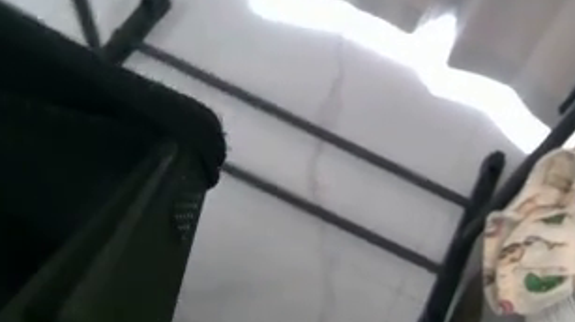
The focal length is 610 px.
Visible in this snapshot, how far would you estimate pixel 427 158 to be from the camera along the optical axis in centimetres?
114.5

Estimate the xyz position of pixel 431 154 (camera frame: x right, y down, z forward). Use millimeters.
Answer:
(281, -14, 1148)

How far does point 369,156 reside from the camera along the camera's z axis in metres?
1.135

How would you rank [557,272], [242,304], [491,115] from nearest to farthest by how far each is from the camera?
[557,272] < [242,304] < [491,115]

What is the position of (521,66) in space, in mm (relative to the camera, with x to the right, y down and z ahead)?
(454, -186, 1120)

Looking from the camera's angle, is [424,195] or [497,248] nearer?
[497,248]

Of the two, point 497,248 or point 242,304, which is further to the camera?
point 242,304

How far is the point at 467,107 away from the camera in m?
1.191

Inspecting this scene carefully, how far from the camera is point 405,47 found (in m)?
1.230

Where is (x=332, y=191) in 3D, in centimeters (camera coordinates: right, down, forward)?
(8.5, 5.5, 110.6)

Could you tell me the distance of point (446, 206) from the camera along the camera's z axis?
1105 mm

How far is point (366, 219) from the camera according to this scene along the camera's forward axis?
1086 millimetres

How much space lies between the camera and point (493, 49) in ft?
3.685

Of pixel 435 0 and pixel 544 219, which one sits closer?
pixel 544 219

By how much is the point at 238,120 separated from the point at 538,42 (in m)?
0.572

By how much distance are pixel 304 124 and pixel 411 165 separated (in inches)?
8.53

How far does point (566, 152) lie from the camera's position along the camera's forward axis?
54.4 centimetres

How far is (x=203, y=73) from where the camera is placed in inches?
46.49

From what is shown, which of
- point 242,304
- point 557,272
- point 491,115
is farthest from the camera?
point 491,115

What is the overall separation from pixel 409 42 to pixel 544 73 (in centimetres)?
28.5

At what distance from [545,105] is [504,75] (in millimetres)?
102

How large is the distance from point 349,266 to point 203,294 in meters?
0.245

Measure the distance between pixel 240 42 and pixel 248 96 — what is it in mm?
123
